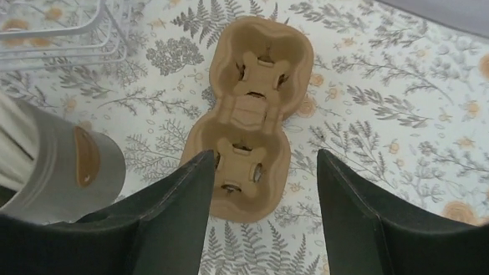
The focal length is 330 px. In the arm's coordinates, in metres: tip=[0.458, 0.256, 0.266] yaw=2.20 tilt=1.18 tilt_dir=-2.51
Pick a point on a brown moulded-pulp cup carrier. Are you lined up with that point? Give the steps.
Brown moulded-pulp cup carrier: at (261, 68)
Spot straight below the gripper: (268, 192)
Gap right in the image ≈ -0.009 m
Gap up in the image ≈ 0.146 m
Image right, in the arm's axes = (cos(yaw), sin(yaw)) = (cos(2.20), sin(2.20)) = (-0.589, 0.808)
Image up, in the arm's axes = (-sin(yaw), cos(yaw)) = (-0.808, -0.589)
Move = gap right * image right + gap up * image up = -0.009 * (-0.589, 0.808) + 0.146 * (-0.808, -0.589) = (-0.113, -0.093) m
Goal = tip + move = (0.458, 0.256) + (-0.113, -0.093) = (0.345, 0.163) m
Length of the move = sqrt((-0.113)^2 + (-0.093)^2) = 0.146 m
Lined up (within 0.02 m)? 0.146 >= 0.02, so no
